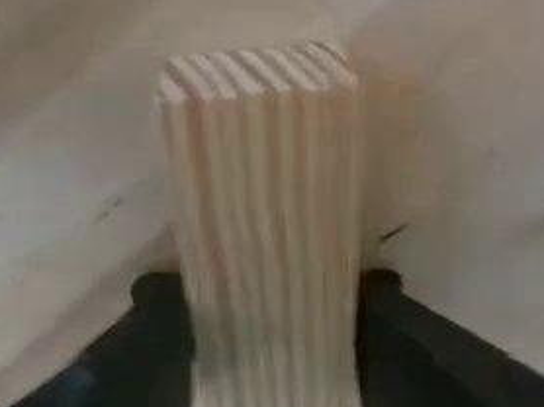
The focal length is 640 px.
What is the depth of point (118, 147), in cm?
9.8
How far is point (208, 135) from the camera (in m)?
0.08
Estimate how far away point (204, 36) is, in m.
0.09
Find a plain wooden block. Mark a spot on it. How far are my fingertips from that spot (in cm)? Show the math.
Where the fingertips would meet: pixel (275, 303), depth ≈ 11.0 cm
Plain wooden block: pixel (263, 226), depth ≈ 8.3 cm
Ahead = object depth - fingertip depth = 8.3 - 11.0 = -2.7 cm
Right of the fingertips ≈ -0.4 cm
Down from the fingertips ≈ -1.5 cm
Distance = √(ahead² + right² + down²) = √((-2.7)² + (-0.4)² + (-1.5)²) = 3.1 cm
